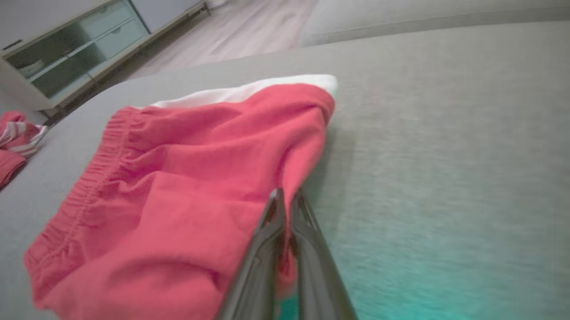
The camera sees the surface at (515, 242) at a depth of 8.3 centimeters.
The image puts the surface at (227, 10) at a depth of 241.2 centimeters.
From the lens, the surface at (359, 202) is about 11.2 centimeters away.
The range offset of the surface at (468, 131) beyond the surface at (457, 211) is 2.3 centimeters.
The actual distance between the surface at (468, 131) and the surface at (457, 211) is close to 5.4 centimeters.
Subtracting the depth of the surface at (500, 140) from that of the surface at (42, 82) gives 122.3 centimeters.
